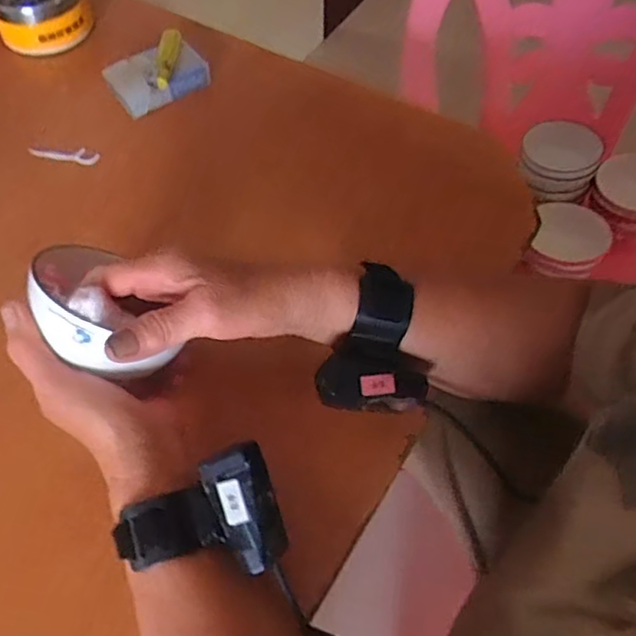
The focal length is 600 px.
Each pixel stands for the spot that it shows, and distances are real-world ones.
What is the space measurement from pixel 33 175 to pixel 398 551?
34.23 inches

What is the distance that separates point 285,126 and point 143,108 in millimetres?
146

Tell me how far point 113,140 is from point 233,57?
0.531ft

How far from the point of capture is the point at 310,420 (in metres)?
0.457

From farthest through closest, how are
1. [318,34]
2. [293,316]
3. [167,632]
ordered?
[318,34]
[293,316]
[167,632]

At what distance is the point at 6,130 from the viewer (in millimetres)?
605

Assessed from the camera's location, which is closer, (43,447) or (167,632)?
(167,632)

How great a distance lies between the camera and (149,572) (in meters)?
0.330

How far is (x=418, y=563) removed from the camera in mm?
1085

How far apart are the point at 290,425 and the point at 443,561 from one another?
763mm

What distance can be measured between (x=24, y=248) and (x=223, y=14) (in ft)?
4.950

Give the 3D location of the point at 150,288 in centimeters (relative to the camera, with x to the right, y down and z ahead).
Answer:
(-10.0, -1.7, 35.7)

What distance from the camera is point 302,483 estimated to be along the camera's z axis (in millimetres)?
430

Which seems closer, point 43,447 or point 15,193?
point 43,447

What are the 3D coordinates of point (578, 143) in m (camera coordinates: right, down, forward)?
(0.392, -0.262, 0.923)

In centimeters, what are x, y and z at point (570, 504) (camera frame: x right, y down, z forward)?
(15.6, 11.6, 37.8)

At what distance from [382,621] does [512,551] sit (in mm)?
719

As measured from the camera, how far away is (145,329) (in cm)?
33.8

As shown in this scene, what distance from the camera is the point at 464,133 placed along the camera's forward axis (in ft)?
1.957

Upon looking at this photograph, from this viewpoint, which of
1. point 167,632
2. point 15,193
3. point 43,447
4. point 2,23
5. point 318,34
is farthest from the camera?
point 318,34

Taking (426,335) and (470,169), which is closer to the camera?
(426,335)

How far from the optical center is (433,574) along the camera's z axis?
1076 mm

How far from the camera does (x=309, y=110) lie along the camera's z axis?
61.5 centimetres
